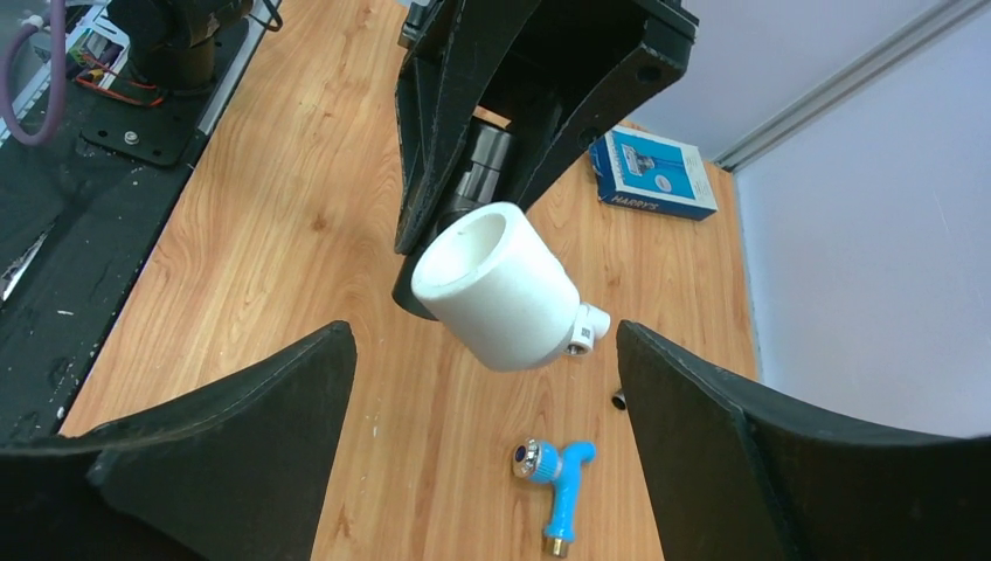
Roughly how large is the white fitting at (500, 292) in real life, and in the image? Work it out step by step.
Physical span ≈ 4.5 cm
Edges: (448, 229), (555, 358)
Span in the image = √((555 − 448)² + (358 − 229)²) = 168 px
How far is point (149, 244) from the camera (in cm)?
40.1
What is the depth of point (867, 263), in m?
0.618
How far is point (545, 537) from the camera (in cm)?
45.8
